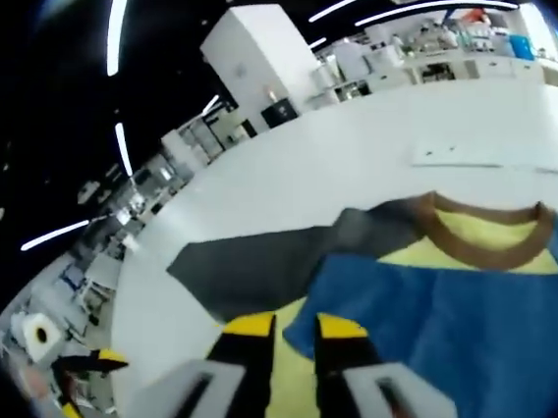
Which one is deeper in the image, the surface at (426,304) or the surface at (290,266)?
surface at (290,266)

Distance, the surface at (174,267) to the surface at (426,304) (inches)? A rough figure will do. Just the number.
17

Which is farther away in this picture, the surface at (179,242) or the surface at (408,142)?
surface at (179,242)

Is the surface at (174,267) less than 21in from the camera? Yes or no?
yes

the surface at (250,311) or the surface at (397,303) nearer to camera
surface at (397,303)

